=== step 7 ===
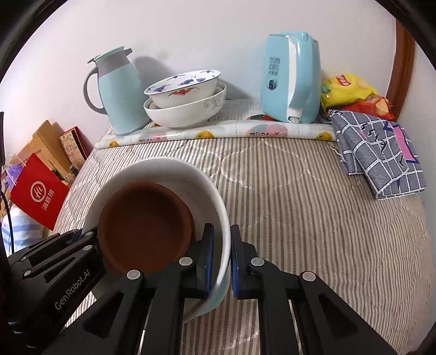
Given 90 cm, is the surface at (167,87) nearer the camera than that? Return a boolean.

True

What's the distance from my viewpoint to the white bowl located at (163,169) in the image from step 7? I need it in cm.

12.6 cm

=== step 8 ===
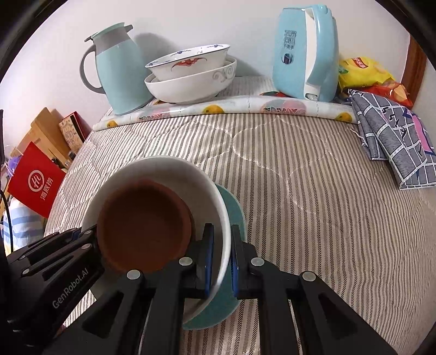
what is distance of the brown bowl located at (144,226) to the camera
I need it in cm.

11.4 cm

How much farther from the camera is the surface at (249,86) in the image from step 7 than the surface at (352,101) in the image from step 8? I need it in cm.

20.3 cm

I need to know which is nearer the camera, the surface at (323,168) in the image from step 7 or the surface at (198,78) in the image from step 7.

The surface at (323,168) in the image from step 7

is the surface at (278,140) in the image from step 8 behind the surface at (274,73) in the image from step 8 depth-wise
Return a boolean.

False

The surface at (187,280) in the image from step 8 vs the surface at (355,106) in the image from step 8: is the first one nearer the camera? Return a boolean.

True

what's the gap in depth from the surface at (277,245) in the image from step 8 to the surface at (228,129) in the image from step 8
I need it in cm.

10.0 cm

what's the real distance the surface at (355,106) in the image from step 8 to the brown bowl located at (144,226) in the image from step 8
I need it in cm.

35.5 cm

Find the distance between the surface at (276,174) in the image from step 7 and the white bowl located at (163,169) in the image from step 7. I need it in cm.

19.2 cm

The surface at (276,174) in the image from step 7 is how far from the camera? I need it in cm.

26.3 cm

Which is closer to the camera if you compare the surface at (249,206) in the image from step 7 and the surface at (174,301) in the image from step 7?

The surface at (174,301) in the image from step 7

